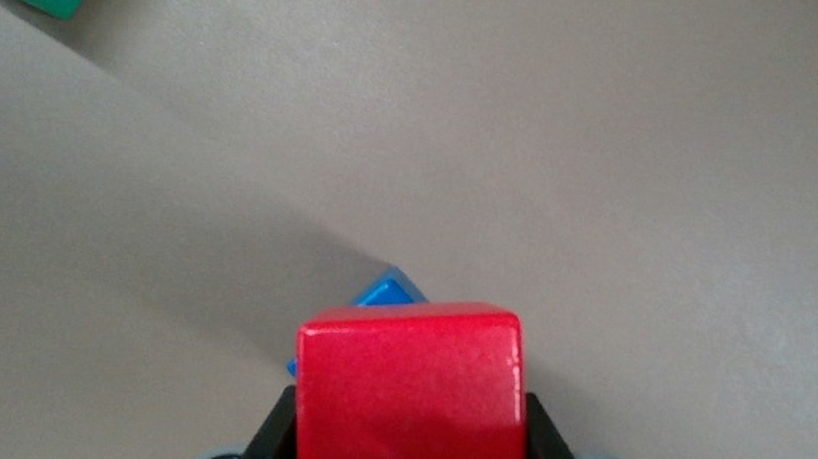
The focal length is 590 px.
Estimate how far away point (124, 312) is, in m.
0.247
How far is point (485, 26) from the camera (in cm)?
25.7
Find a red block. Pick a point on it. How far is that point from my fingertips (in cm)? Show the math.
Where the fingertips would meet: at (418, 420), depth ≈ 16.4 cm
Red block: at (412, 420), depth ≈ 12.8 cm
Ahead = object depth − fingertip depth = 12.8 − 16.4 = -3.6 cm
Right of the fingertips ≈ 0.1 cm
Down from the fingertips ≈ -1.3 cm
Total distance = √(ahead² + right² + down²) = √((-3.6)² + 0.1² + (-1.3)²) = 3.8 cm
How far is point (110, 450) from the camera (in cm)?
24.6
